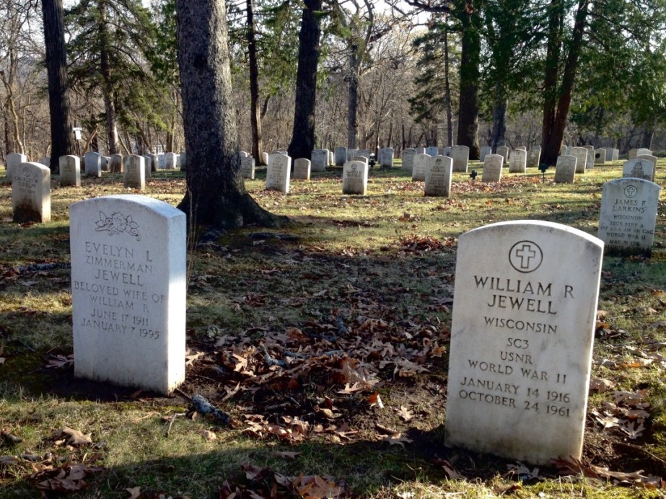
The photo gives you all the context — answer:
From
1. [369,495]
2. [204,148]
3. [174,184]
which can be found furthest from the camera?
[174,184]

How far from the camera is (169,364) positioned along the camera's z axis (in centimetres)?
427

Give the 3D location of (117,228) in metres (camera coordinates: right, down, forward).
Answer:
(-1.54, -0.15, 4.25)

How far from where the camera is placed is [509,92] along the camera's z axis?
1133 inches

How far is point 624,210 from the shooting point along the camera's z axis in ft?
28.7

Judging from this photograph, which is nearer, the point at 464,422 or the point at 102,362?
the point at 464,422

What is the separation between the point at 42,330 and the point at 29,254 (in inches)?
134

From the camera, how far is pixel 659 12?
24733mm

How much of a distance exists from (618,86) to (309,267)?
21995 millimetres

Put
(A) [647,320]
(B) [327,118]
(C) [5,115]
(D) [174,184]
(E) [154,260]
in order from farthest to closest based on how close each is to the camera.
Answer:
1. (B) [327,118]
2. (C) [5,115]
3. (D) [174,184]
4. (A) [647,320]
5. (E) [154,260]

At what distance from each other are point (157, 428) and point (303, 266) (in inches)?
174

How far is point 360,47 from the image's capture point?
75.1ft

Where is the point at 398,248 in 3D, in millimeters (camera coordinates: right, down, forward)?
(1051, -17, 9368)

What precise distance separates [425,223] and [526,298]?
27.3 ft

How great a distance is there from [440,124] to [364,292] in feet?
213

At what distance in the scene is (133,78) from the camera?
28.4 meters

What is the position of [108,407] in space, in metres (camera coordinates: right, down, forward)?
(-1.53, 1.08, 4.06)

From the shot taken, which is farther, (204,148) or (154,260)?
(204,148)

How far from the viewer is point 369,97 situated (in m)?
53.2

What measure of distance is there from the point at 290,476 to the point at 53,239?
7.40m

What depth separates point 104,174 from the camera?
74.2ft

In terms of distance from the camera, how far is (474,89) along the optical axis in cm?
3103

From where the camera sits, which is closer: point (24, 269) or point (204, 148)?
point (24, 269)
